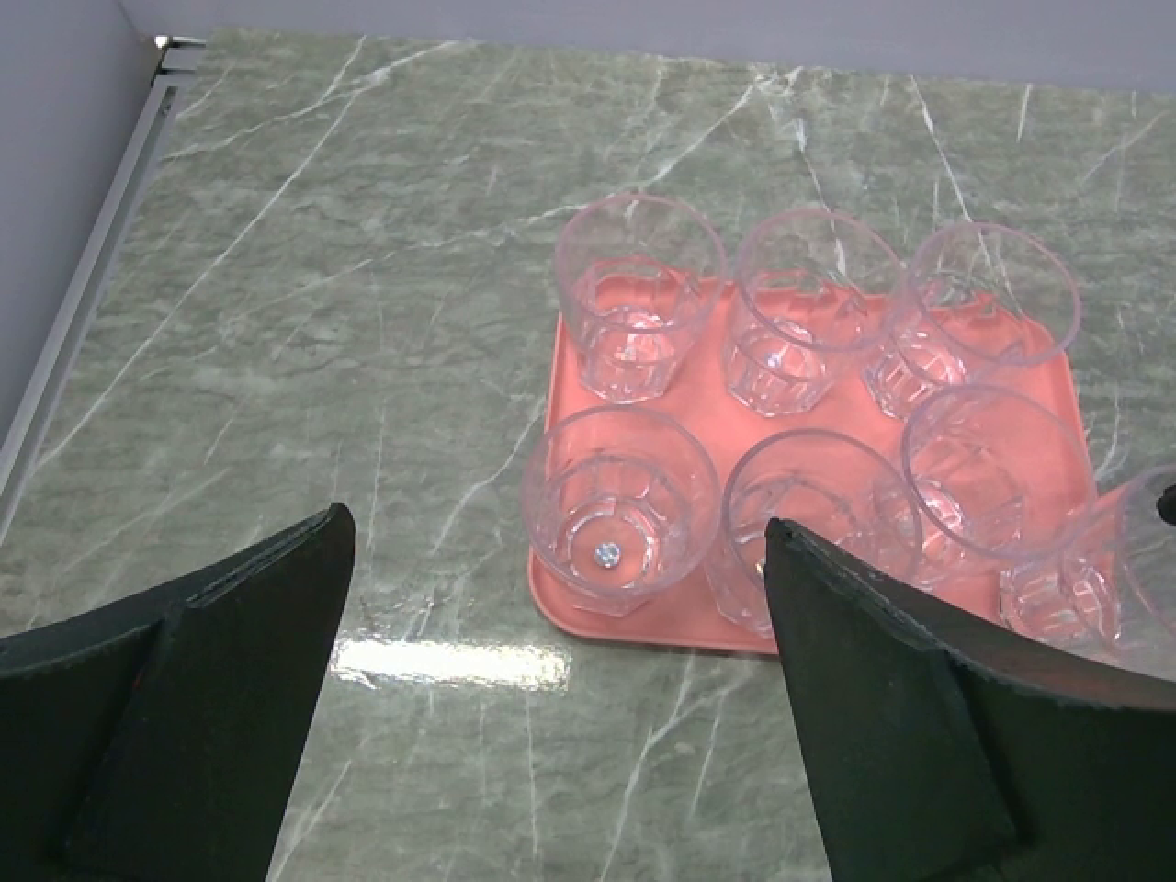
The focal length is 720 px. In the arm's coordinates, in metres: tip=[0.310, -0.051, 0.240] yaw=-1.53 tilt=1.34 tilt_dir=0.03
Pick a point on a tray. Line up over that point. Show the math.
Tray: pixel (651, 620)
Spot straight below the gripper: (547, 688)
Gap right in the picture ≈ 0.051 m
Gap up in the picture ≈ 0.034 m
Picture right, in the arm's axes = (cos(yaw), sin(yaw)) = (cos(-1.53), sin(-1.53)) = (0.041, -0.999)
Picture up, in the arm's axes = (-sin(yaw), cos(yaw)) = (0.999, 0.041)
Move = gap right × picture right + gap up × picture up = 0.051 × (0.041, -0.999) + 0.034 × (0.999, 0.041) = (0.036, -0.050) m
Target = tip + move = (0.310, -0.051) + (0.036, -0.050) = (0.346, -0.101) m
Length of the move = √(0.036² + (-0.050)²) = 0.062 m
Already lined up (within 0.02 m)? 0.062 ≥ 0.02, so no
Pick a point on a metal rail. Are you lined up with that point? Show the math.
Metal rail: pixel (83, 313)
Spot straight below the gripper: (547, 688)
Gap right in the picture ≈ -0.301 m
Gap up in the picture ≈ 0.219 m
Picture right, in the arm's axes = (cos(yaw), sin(yaw)) = (cos(-1.53), sin(-1.53)) = (0.041, -0.999)
Picture up, in the arm's axes = (-sin(yaw), cos(yaw)) = (0.999, 0.041)
Move = gap right × picture right + gap up × picture up = -0.301 × (0.041, -0.999) + 0.219 × (0.999, 0.041) = (0.206, 0.310) m
Target = tip + move = (0.310, -0.051) + (0.206, 0.310) = (0.516, 0.259) m
Length of the move = √(0.206² + 0.310²) = 0.372 m
Lined up (within 0.02 m)? 0.372 ≥ 0.02, so no
